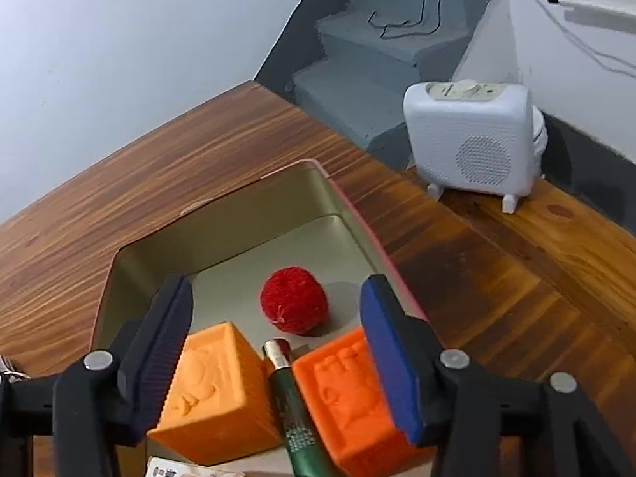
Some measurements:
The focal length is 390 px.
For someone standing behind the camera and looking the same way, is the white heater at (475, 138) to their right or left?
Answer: right
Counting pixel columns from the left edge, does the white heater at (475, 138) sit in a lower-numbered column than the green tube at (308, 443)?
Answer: no
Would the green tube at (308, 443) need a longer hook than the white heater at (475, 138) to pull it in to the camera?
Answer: no
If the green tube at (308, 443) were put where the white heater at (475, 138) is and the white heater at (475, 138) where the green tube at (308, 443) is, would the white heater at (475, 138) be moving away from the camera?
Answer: no
